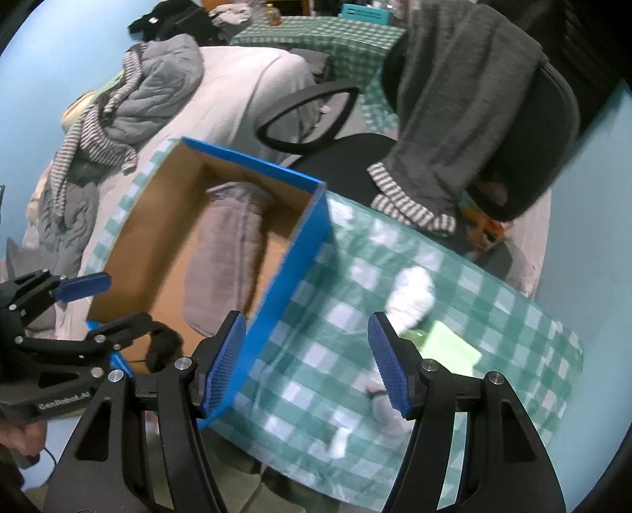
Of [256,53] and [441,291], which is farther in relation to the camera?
[256,53]

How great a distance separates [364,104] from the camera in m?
1.234

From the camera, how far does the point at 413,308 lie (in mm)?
245

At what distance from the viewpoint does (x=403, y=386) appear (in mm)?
69

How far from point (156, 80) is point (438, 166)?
1.058 metres

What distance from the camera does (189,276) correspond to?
30.4 cm

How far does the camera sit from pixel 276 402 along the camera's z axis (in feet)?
0.914

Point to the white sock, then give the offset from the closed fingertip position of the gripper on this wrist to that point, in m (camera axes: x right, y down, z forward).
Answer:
[411, 300], offset (0.114, 0.012, 0.117)

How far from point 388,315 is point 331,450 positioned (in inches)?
7.63

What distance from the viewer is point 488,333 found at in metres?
0.253

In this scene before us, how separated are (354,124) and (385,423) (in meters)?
1.379

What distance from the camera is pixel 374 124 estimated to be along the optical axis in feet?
3.906

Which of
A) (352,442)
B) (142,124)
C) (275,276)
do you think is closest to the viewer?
(275,276)

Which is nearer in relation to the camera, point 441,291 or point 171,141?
point 441,291

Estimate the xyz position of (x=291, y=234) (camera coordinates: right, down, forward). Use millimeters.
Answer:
(-20, -29, 330)

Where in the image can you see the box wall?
(284,253)

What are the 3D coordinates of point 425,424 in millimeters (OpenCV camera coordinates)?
(34, 48, 51)

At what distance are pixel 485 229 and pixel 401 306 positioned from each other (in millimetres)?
667

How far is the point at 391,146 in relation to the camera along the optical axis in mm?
603
